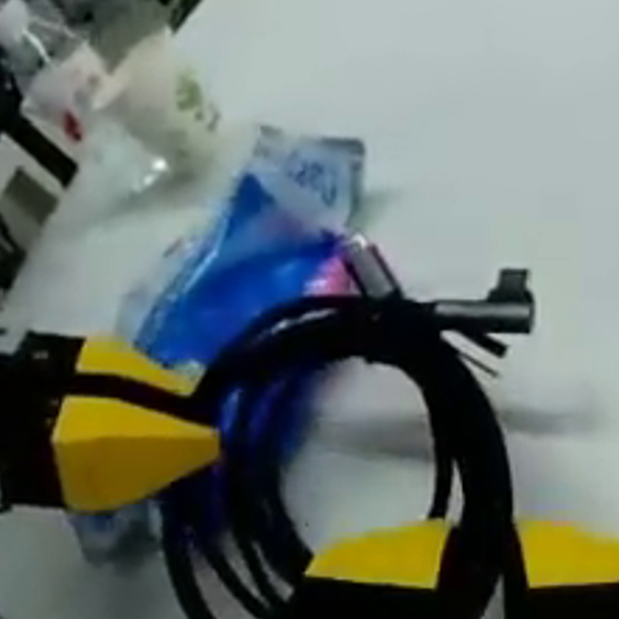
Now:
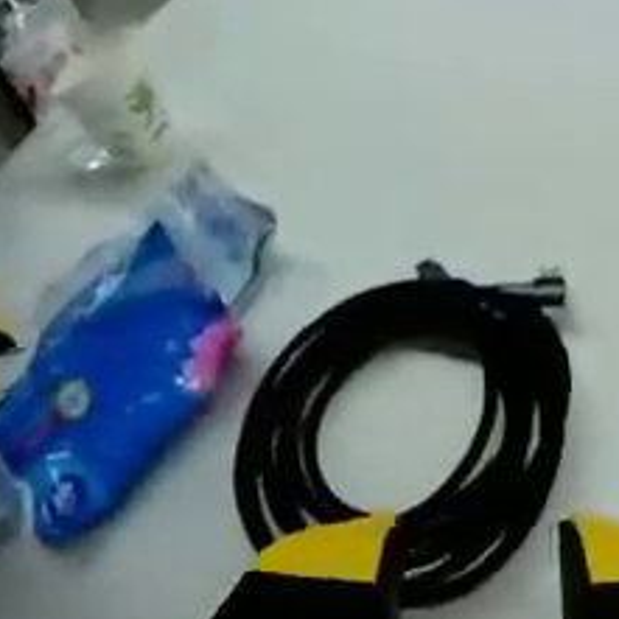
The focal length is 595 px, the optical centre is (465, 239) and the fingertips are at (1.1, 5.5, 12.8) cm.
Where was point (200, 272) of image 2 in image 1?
[301, 216]
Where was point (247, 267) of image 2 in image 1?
[346, 202]
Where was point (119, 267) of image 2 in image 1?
[209, 243]
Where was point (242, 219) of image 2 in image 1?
[330, 160]
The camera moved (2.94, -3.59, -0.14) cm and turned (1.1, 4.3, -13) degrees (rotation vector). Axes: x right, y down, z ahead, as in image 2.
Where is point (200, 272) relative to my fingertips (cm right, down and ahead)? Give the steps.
Match in image 1: (301, 216)
Lens distortion: significant, but it mostly cancels in the depth
Corrected for the turn = (301, 216) rotated by (-1.1, -4.3, 13) degrees = (261, 185)
Shift in y = 185 - 272 = -87 px
Pixels from centre = 185 - 239 = -54 px
Depth = (focal length × move down - pixels from centre × move ahead) / shift = (595 × (-3.59) - (-54) × (-0.14)) / (-87) = (-2136.05 - 7.56) / (-87) = -2143.61 / (-87) = 24.6 cm
Right of the camera ≈ -11.8 cm
Down from the camera ≈ 1.5 cm
Offset = (right, down, depth) - fingertips = (-11.8, 1.5, 24.6) - (1.1, 5.5, 12.8) = (-12.9, -4.0, 11.8) cm
Between the fingers? no
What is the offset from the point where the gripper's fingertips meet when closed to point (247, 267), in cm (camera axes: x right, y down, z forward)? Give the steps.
Match in image 1: (346, 202)
Lens distortion: small
Corrected for the turn = (346, 202) rotated by (-1.1, -4.3, 13) degrees = (310, 181)
Shift in y = 181 - 267 = -86 px
Pixels from centre = 181 - 239 = -58 px
Depth = (focal length × move down - pixels from centre × move ahead) / shift = (595 × (-3.59) - (-58) × (-0.14)) / (-86) = (-2136.05 - 8.12) / (-86) = -2144.17 / (-86) = 24.9 cm
Right of the camera ≈ -9.6 cm
Down from the camera ≈ 1.3 cm
Offset = (right, down, depth) - fingertips = (-9.6, 1.3, 24.9) - (1.1, 5.5, 12.8) = (-10.7, -4.2, 12.1) cm
Between the fingers? no
